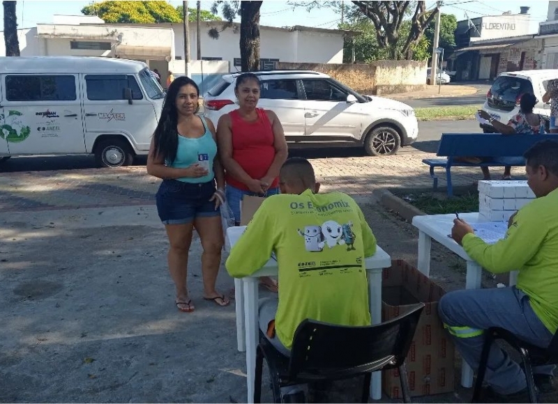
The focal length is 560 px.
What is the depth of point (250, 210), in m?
4.26
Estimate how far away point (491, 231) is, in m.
3.33
